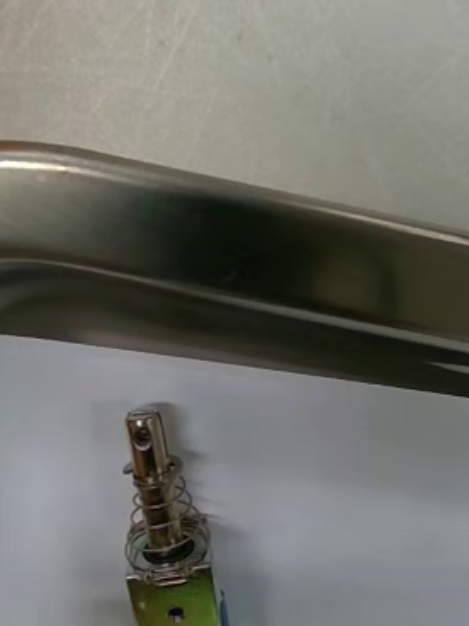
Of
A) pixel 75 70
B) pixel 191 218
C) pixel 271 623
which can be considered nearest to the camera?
pixel 191 218

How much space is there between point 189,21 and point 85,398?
0.057 metres

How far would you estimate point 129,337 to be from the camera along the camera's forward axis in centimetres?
10.3

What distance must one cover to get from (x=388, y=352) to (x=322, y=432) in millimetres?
17

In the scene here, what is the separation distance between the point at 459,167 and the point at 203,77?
0.132 ft

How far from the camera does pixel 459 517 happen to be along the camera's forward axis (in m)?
0.118

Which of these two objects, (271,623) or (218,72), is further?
(271,623)

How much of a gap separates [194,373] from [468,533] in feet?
0.193

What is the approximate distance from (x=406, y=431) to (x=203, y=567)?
0.041m

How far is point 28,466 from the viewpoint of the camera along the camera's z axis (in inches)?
4.22

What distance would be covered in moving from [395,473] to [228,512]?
3.0 centimetres

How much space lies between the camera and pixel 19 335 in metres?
0.101

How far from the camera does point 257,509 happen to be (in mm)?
114

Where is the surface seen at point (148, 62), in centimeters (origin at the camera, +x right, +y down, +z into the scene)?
(-1.2, -3.4, 9.5)

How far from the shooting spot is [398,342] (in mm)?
105

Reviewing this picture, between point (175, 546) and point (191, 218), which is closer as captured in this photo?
point (191, 218)

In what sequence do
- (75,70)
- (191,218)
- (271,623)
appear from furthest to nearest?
(271,623) > (75,70) > (191,218)

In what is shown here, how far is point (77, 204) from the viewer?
0.070 metres

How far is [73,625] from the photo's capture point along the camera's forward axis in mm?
116

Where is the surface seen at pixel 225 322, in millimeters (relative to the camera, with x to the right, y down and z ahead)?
(-1, 2, 103)

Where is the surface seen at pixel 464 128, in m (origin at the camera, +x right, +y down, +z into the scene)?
(0.034, -0.027, 0.101)

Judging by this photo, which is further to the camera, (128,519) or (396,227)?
(128,519)

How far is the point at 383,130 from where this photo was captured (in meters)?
0.100
